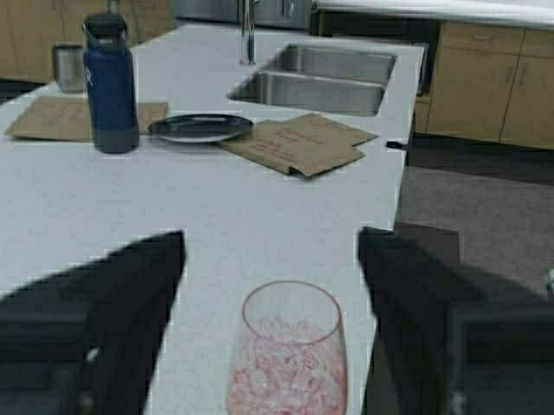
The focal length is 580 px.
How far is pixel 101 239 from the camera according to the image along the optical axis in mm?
824

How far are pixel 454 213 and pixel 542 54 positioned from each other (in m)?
1.036

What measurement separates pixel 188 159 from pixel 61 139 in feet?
0.869

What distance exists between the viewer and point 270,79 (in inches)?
64.68

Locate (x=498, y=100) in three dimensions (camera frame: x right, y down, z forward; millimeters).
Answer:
(1228, -689, 3212)

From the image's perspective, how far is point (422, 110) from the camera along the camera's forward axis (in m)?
3.335

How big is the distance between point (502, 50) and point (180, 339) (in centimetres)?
295.5

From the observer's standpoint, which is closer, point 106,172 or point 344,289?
point 344,289

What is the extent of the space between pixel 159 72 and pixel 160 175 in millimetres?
679

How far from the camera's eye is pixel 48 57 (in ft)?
11.677

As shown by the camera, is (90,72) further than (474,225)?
No

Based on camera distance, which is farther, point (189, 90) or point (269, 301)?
point (189, 90)

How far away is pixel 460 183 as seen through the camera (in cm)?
307.3

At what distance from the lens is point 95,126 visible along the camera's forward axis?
3.467 ft

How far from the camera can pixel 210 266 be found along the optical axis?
77.1cm

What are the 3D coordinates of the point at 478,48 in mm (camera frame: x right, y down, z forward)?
(1077, -946, 3099)

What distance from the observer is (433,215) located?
2.750m

